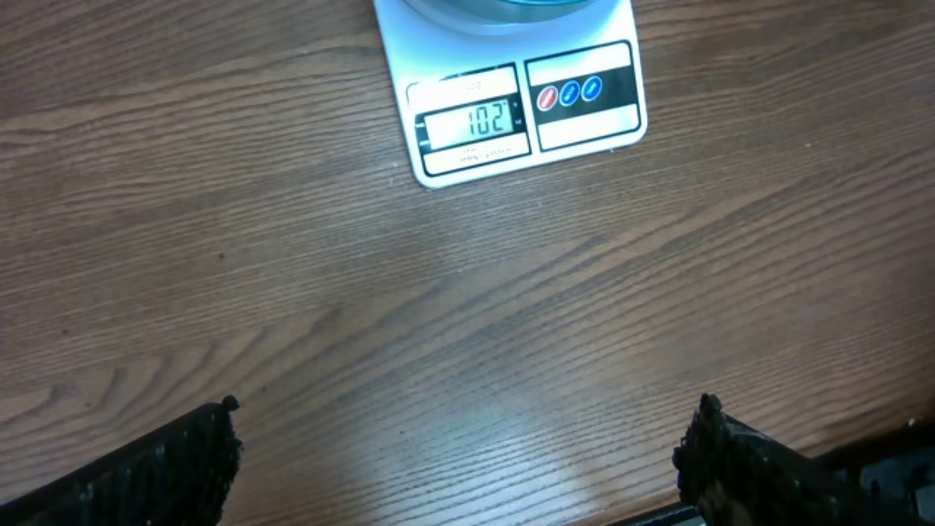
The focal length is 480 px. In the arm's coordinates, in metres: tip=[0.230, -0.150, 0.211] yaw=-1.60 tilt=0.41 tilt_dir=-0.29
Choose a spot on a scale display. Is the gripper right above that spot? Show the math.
Scale display: pixel (482, 122)
Spot straight below the gripper: (430, 294)
Gap right in the image ≈ 0.031 m
Gap up in the image ≈ 0.109 m
Image right, in the arm's axes = (cos(yaw), sin(yaw)) = (cos(-1.60), sin(-1.60)) = (-0.029, -1.000)
Image up, in the arm's axes = (-sin(yaw), cos(yaw)) = (1.000, -0.029)
Move = gap right · image right + gap up · image up = 0.031 · (-0.029, -1.000) + 0.109 · (1.000, -0.029) = (0.108, -0.034) m
Goal = tip + move = (0.230, -0.150) + (0.108, -0.034) = (0.338, -0.184) m
Length of the move = √(0.108² + (-0.034)²) = 0.113 m
Lined up (within 0.02 m)? 0.113 ≥ 0.02, so no
